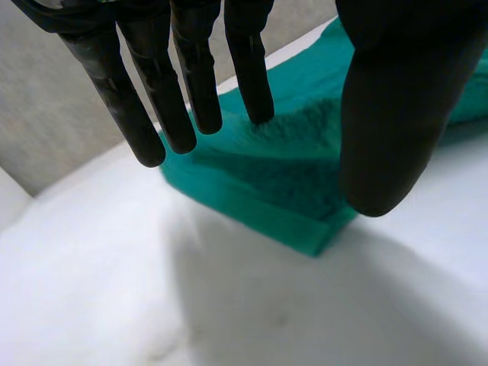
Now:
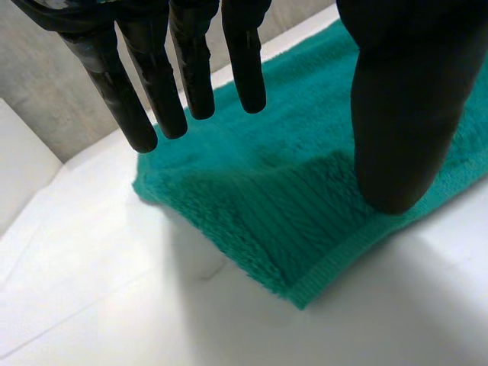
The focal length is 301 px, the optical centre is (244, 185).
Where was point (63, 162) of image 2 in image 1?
[33, 196]
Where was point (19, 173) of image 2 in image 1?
out of view
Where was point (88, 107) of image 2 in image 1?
[59, 139]
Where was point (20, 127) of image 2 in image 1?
out of view
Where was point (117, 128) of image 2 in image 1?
[90, 159]
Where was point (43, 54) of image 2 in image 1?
[11, 87]
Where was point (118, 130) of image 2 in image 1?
[91, 161]
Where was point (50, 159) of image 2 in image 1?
[18, 194]
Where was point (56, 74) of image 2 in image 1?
[25, 106]
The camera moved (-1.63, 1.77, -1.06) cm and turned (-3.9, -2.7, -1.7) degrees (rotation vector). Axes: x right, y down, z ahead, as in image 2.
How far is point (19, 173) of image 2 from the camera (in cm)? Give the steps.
In image 1: out of view, so can't triangulate
Depth by eye: about 51.8 cm
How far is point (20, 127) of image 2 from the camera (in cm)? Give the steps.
In image 1: out of view, so can't triangulate
Depth by eye: about 57.2 cm
